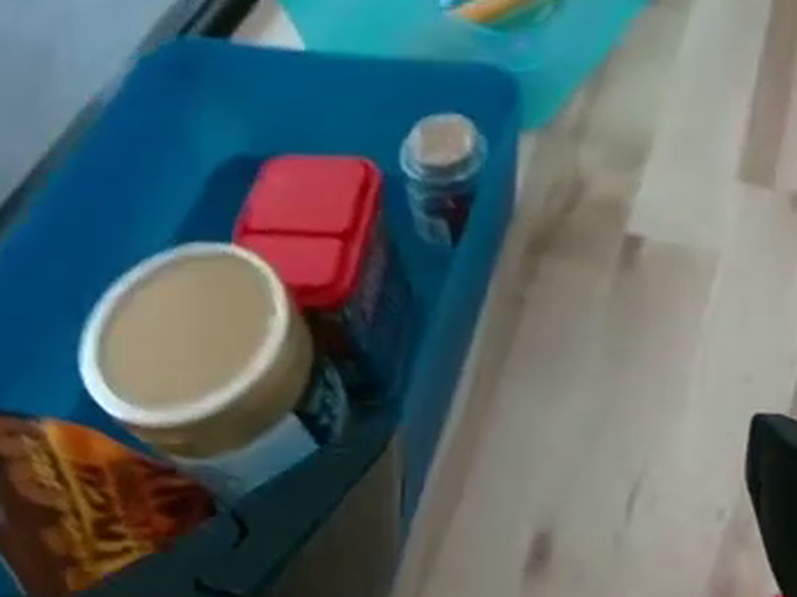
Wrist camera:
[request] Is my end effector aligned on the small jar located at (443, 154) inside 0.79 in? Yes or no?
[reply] No.
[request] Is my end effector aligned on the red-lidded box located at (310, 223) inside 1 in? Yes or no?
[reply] No.
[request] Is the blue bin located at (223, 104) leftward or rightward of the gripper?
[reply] Left.
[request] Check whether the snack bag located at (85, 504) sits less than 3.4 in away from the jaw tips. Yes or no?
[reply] No.
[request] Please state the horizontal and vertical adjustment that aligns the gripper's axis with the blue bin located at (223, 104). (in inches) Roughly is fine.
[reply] Left by 6 in; up by 1 in.
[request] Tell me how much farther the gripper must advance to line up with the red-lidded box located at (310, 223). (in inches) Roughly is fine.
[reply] 6 in.
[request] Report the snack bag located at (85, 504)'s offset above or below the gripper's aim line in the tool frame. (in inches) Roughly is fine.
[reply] Down by 3 in.
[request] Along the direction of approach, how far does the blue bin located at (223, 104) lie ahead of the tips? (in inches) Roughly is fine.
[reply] 11 in.
